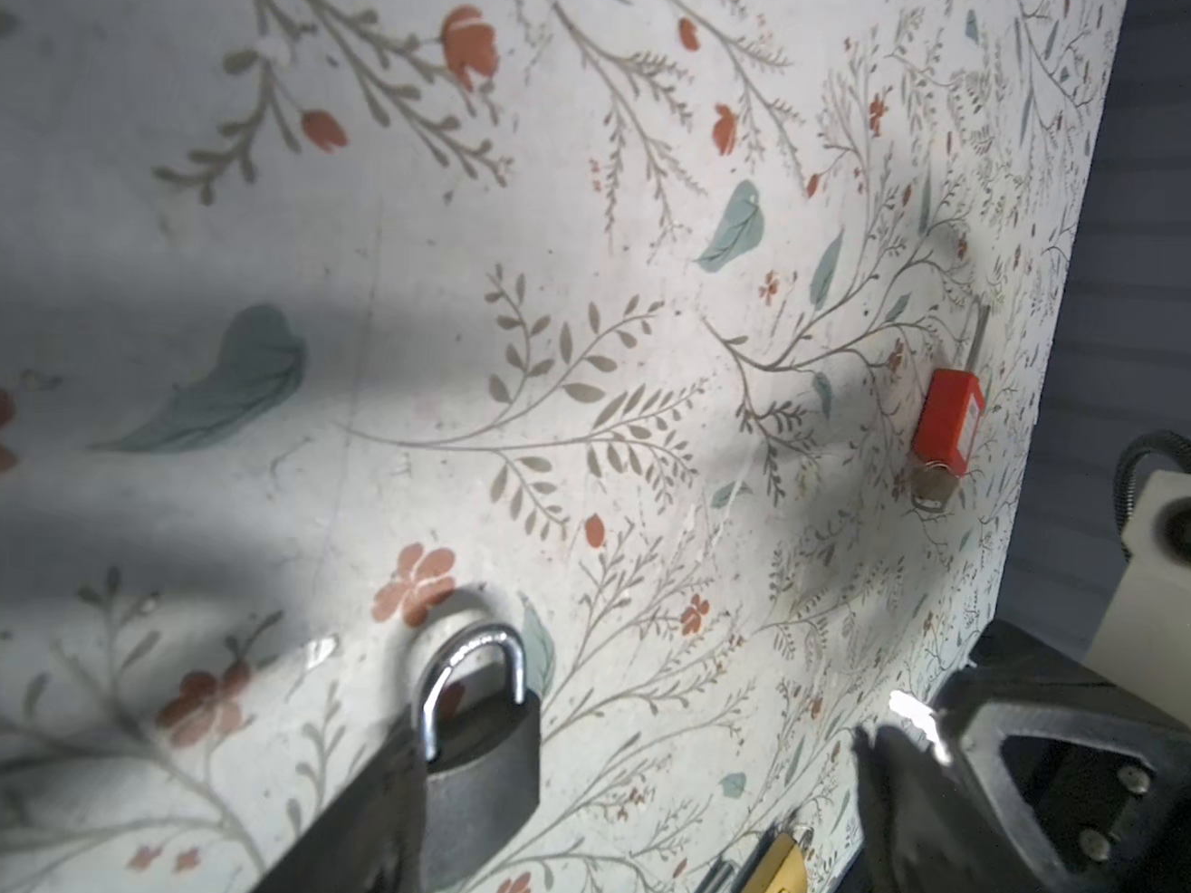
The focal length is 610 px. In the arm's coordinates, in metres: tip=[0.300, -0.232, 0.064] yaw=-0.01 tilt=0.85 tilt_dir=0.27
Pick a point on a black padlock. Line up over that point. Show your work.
Black padlock: at (483, 755)
Spot straight below the gripper: (460, 637)
Gap right in the picture ≈ -0.001 m
Gap up in the picture ≈ -0.023 m
Picture right, in the arm's axes = (cos(yaw), sin(yaw)) = (cos(-0.01), sin(-0.01)) = (1.000, -0.010)
Picture up, in the arm's axes = (-sin(yaw), cos(yaw)) = (0.010, 1.000)
Move = gap right × picture right + gap up × picture up = -0.001 × (1.000, -0.010) + (-0.023) × (0.010, 1.000) = (-0.001, -0.023) m
Goal = tip + move = (0.300, -0.232) + (-0.001, -0.023) = (0.299, -0.255) m
Length of the move = √((-0.001)² + (-0.023)²) = 0.023 m
Lined up already (within 0.02 m)? 0.023 ≥ 0.02, so no
